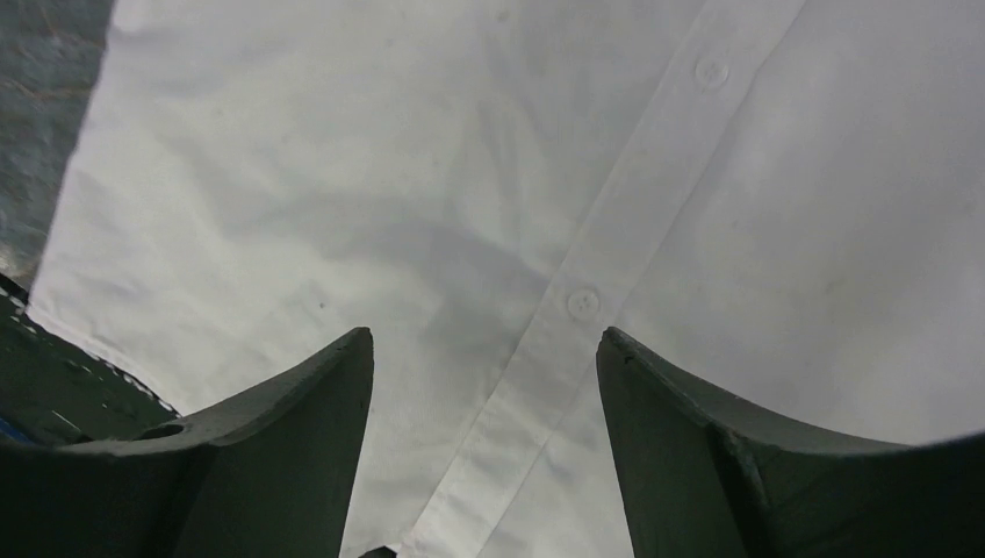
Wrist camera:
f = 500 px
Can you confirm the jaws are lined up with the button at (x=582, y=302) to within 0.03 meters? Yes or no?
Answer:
no
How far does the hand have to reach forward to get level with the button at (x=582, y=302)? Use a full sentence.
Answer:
Only counting the approach direction, the button at (x=582, y=302) is forward of the fingertip plane by 30 millimeters.
